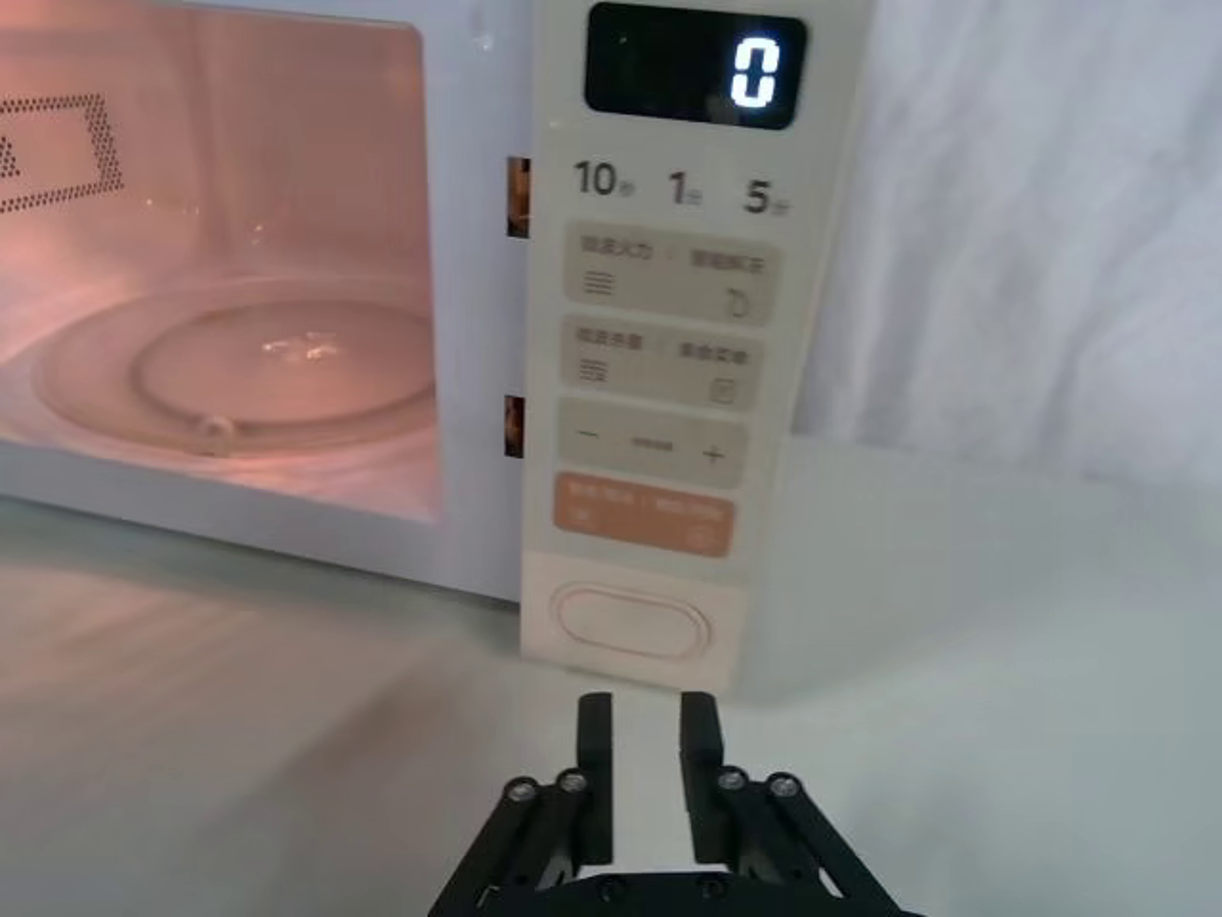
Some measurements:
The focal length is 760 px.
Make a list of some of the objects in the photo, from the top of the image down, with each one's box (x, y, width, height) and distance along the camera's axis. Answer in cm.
1. white curtain: [796, 0, 426, 487]; 48.3 cm
2. white microwave oven: [0, 0, 863, 598]; 53.1 cm
3. glass turntable plate: [34, 281, 399, 174]; 39.9 cm

